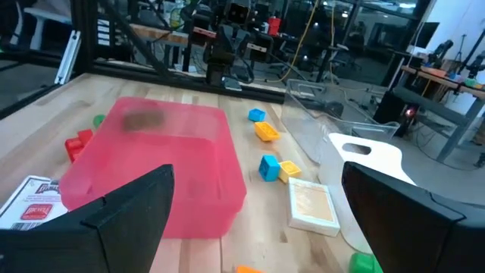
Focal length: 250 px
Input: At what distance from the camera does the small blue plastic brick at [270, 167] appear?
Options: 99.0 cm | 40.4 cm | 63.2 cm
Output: 40.4 cm
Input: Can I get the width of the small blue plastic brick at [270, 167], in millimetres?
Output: 33 mm
